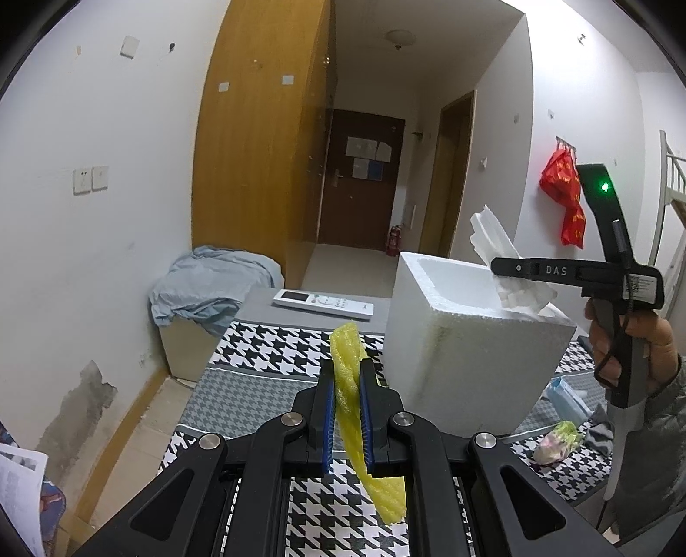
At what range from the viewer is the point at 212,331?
100.5cm

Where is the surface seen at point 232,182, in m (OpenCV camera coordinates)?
(-0.593, -0.526, 1.299)

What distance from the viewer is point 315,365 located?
0.36 m

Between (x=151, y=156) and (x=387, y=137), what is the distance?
3.36 metres

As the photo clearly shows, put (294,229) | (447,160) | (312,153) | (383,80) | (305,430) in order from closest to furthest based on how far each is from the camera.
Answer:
(305,430) → (294,229) → (312,153) → (447,160) → (383,80)

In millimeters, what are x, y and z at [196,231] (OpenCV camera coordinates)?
(-858, -289, 1388)

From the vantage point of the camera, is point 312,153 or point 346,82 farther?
point 346,82

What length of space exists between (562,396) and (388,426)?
0.35 m

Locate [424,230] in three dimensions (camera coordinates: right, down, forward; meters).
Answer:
(0.907, -0.543, 2.888)

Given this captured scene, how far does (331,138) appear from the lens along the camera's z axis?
3494 mm

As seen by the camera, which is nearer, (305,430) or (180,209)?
(305,430)

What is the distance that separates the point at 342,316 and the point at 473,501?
0.45 meters

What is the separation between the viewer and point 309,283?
102.53 inches

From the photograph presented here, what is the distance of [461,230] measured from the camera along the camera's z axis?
2.00m

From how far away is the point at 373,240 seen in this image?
403.7 centimetres

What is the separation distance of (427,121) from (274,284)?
2899 millimetres

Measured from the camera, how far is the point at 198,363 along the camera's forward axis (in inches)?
42.57

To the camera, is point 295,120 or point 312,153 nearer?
point 295,120

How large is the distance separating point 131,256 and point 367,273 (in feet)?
8.18

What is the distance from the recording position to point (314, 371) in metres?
0.35

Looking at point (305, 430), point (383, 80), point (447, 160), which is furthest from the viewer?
point (383, 80)

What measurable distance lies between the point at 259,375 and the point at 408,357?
198 mm

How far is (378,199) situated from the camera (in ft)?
12.53
